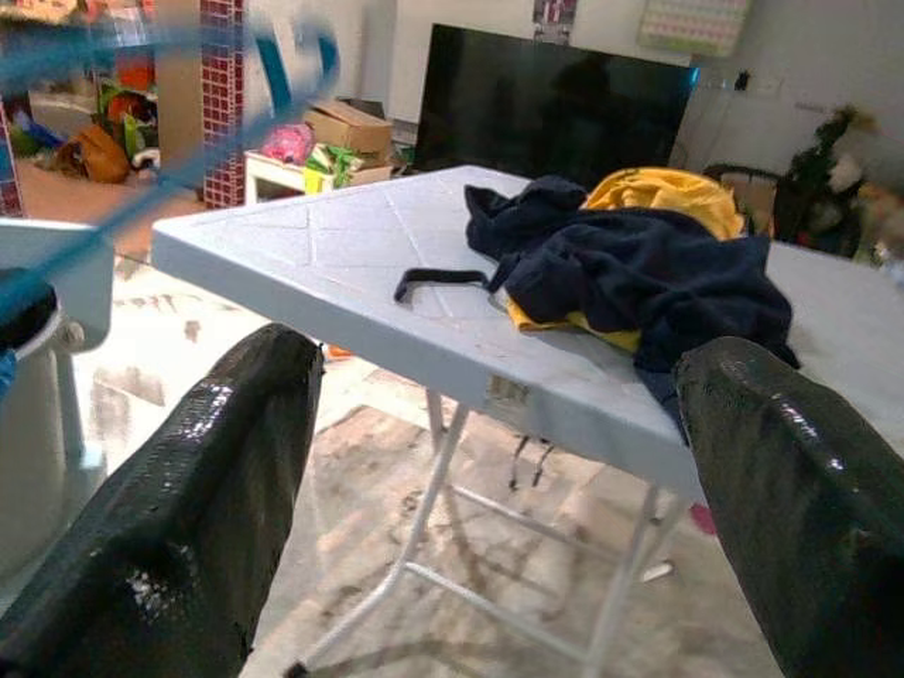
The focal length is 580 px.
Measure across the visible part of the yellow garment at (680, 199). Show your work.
True size ≈ 15.7 cm
Edges: (600, 181), (741, 213)
Size in pixels = sqrt((741 - 600)^2 + (213 - 181)^2) = 145 px
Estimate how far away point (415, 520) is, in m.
0.940
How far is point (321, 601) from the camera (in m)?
1.014
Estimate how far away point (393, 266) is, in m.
0.528
